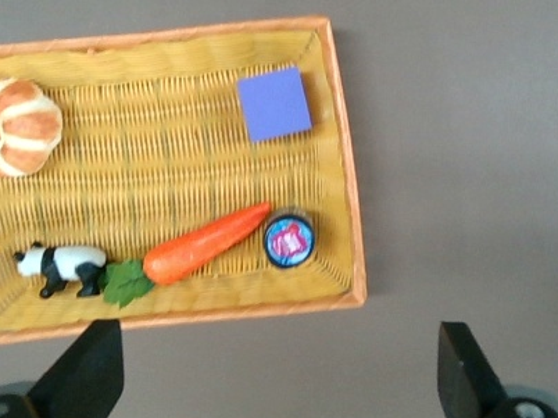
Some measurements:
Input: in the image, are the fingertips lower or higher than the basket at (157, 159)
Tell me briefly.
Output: In the image, the fingertips appear lower than the basket at (157, 159).
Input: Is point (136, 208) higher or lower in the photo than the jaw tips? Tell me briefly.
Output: In the photo, point (136, 208) appears higher than the jaw tips.
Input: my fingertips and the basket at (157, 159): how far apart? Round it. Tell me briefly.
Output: Looks like 17 inches.
